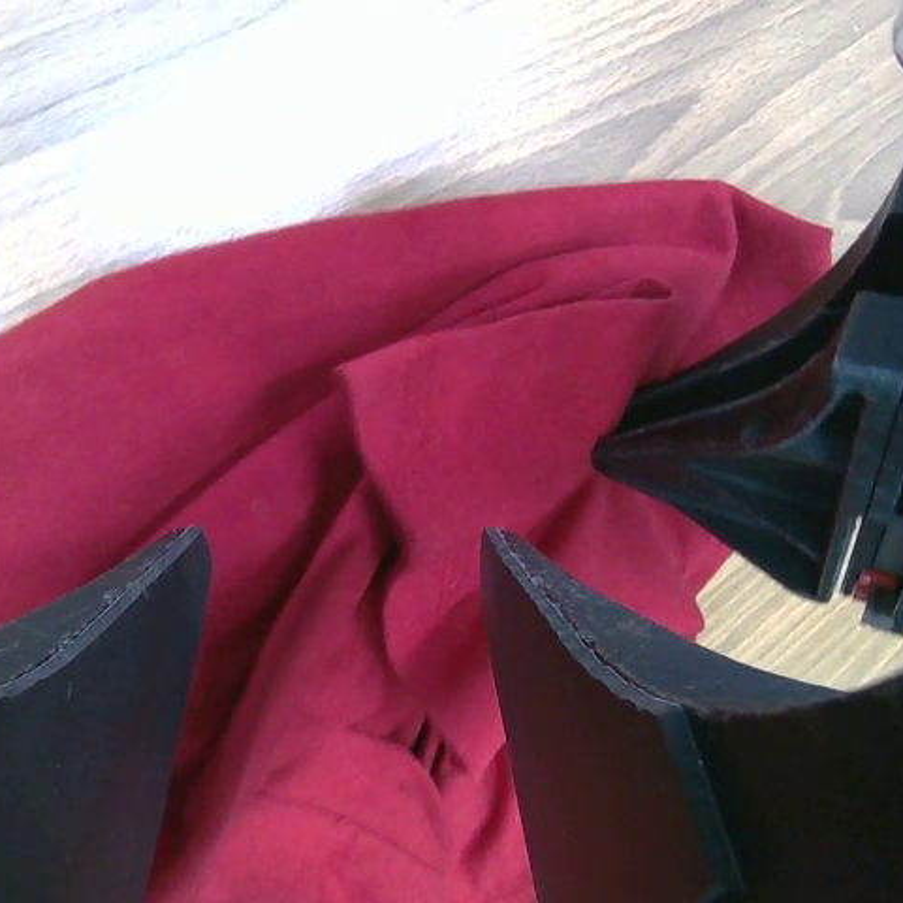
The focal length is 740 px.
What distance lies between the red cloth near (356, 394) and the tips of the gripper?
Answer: The gap is 0.047 metres.
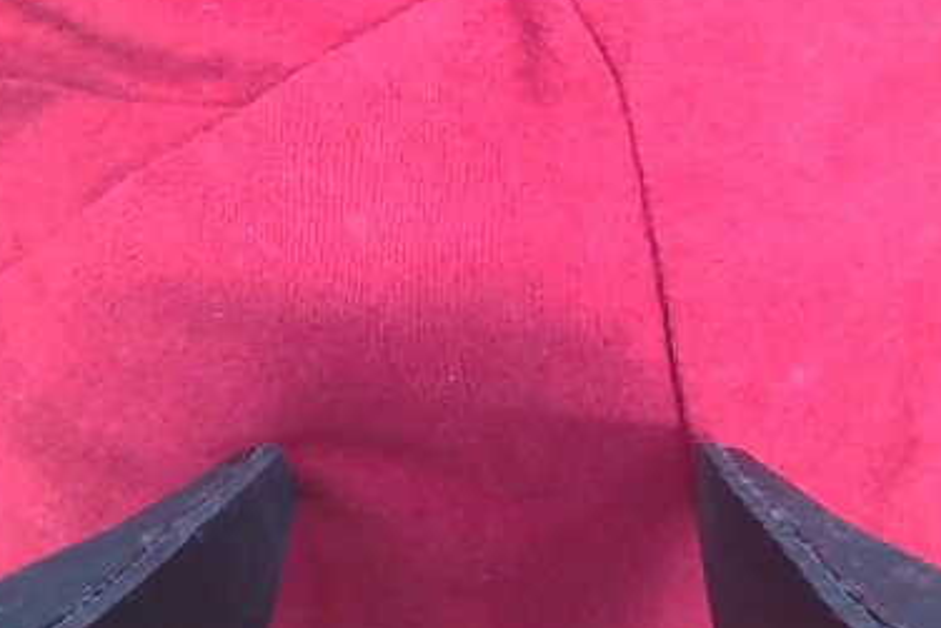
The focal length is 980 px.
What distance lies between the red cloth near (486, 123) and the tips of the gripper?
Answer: The gap is 0.051 metres.
